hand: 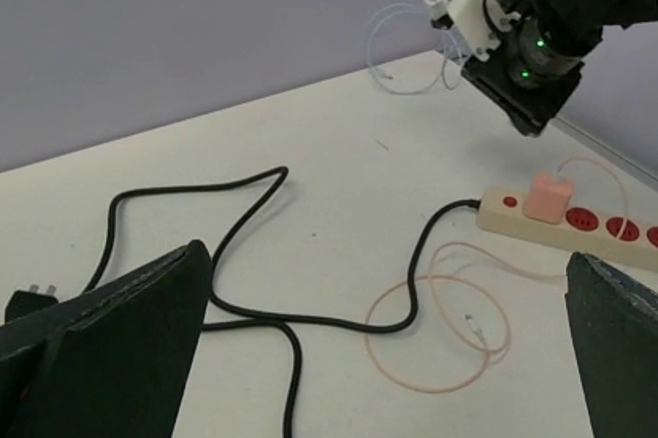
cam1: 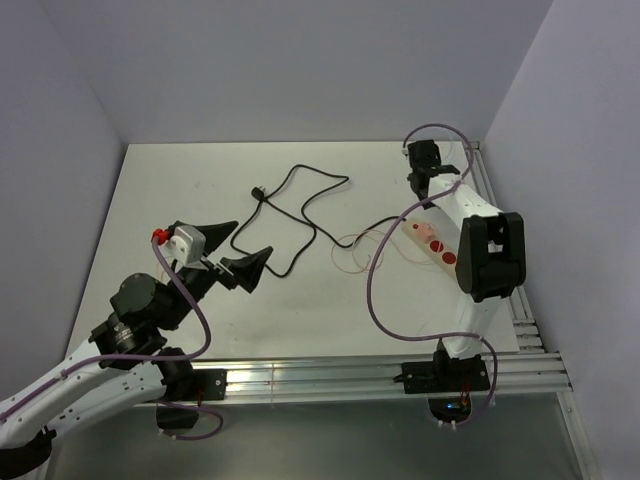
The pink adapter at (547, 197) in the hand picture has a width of 1.7 inches.
